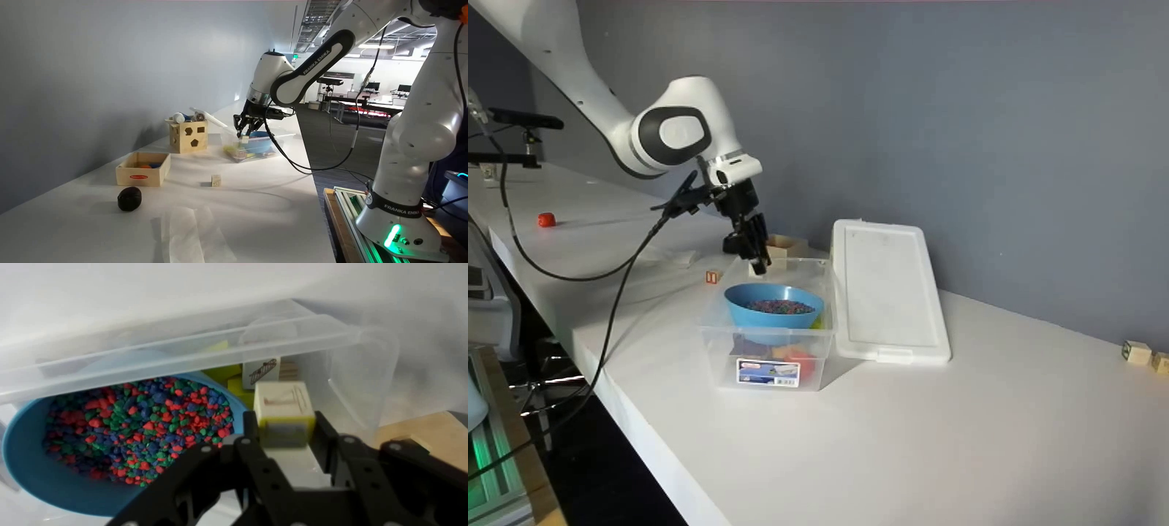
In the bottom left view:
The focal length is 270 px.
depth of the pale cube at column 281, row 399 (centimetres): 16.0
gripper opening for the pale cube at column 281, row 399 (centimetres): 3.3
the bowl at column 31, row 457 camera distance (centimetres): 19.1
